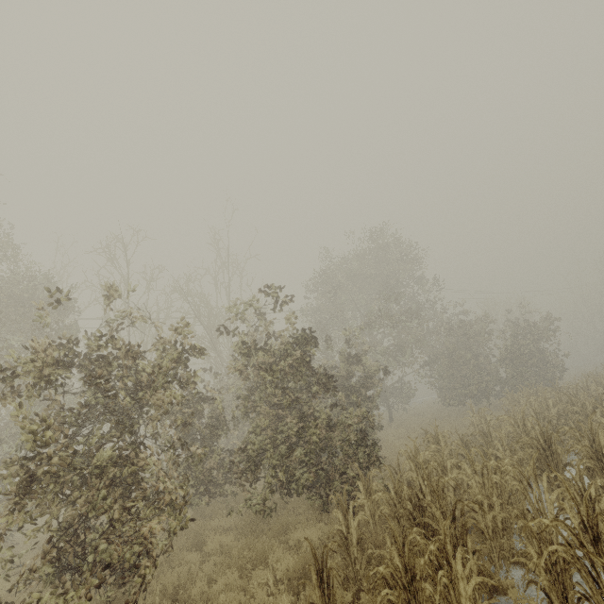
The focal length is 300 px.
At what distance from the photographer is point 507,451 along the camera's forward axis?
7570 millimetres

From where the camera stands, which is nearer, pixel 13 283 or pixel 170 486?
pixel 170 486

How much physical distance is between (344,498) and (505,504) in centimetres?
287

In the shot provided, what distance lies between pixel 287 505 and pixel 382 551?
202 inches

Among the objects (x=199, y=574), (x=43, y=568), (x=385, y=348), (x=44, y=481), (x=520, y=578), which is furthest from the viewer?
(x=385, y=348)

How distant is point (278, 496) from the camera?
10.5 meters

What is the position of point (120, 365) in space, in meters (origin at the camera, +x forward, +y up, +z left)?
(5.42, -1.14, 3.26)

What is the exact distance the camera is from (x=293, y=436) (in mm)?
8258

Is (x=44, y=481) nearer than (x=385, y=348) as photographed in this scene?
Yes

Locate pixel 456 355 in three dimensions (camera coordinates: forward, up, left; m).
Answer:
(19.31, -3.41, -9.87)

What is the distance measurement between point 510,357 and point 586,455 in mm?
14526

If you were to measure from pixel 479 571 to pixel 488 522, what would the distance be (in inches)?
55.3

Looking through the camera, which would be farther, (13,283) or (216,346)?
(216,346)

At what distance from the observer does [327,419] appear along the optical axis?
8133mm

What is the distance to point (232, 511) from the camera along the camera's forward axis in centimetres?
743

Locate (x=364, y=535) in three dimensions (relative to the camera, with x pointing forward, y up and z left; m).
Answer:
(5.25, -4.06, -1.09)

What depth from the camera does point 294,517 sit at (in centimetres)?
829

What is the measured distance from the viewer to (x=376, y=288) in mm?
21656

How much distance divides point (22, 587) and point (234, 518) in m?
5.24

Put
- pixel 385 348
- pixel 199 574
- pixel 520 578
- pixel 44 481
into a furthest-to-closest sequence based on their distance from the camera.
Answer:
pixel 385 348 → pixel 199 574 → pixel 520 578 → pixel 44 481

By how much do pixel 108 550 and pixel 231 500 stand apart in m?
5.79

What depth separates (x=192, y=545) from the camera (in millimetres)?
7758

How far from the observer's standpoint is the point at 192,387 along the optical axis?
6.54 meters
